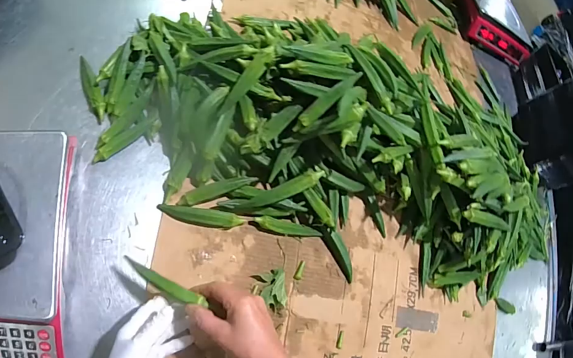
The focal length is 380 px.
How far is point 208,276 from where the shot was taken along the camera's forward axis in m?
0.487

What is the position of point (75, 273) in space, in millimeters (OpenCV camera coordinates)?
(-273, 122, 425)

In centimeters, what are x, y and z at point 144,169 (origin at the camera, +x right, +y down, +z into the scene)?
(-19.7, -1.5, 50.3)

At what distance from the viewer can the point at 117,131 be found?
1.612 ft

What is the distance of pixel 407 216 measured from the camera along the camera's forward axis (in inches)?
25.49

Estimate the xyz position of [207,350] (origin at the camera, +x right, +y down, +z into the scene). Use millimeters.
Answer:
(-97, 225, 453)

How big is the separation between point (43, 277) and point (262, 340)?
0.792 feet

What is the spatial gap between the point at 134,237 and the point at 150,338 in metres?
0.163

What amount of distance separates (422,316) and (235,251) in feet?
1.159

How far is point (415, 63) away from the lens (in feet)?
2.586

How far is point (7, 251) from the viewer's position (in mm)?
310

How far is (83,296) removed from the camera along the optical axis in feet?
1.367

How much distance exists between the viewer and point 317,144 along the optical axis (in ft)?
1.808

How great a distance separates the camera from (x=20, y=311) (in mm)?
299

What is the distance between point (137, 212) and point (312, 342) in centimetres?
31.0

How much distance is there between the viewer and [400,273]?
60.3cm
